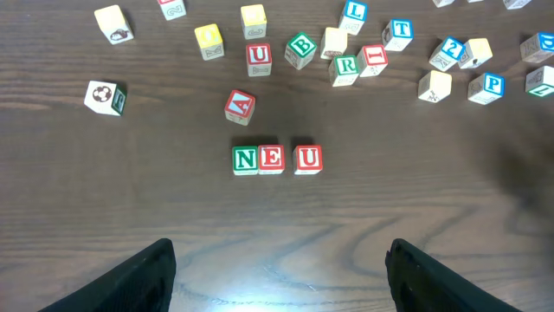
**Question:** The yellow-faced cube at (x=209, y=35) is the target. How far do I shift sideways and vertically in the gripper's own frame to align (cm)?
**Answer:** Left by 8.9 cm, up by 5.3 cm

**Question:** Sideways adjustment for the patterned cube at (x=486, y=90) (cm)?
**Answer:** Right by 28.5 cm

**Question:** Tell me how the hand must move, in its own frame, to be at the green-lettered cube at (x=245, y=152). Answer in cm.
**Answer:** Left by 3.9 cm, down by 6.9 cm, forward by 22.6 cm

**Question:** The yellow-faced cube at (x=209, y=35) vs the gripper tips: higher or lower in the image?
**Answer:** Higher

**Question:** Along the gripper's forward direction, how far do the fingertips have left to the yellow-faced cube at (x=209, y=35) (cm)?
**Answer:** 31.7 cm

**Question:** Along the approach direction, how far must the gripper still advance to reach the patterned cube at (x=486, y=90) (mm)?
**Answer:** 315 mm

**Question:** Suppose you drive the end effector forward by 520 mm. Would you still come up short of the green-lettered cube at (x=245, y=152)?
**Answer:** No

